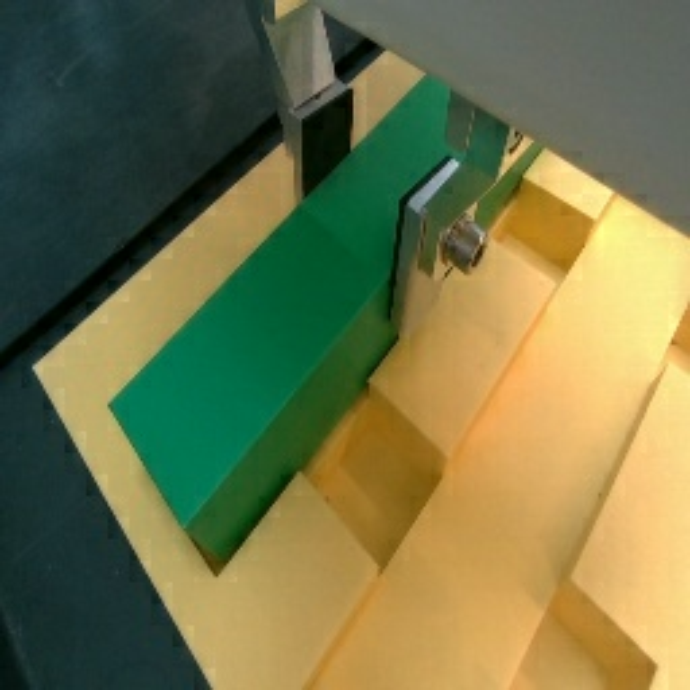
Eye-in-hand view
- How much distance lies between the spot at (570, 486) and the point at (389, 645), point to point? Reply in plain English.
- The distance is about 6.8 cm.
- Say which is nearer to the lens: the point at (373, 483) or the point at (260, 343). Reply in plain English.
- The nearer one is the point at (260, 343).
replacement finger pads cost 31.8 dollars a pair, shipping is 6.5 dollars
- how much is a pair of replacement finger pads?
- 31.8 dollars
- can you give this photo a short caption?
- a robot gripper straddles a block sitting in a pale yellow holder with recessed slots.
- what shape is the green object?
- it's a long rectangular block.
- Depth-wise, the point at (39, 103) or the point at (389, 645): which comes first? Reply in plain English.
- It's the point at (389, 645).
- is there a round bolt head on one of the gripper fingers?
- yes, there's a metal bolt head on the finger to the right.
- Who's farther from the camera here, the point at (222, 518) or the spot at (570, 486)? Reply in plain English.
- The spot at (570, 486), I'd say.
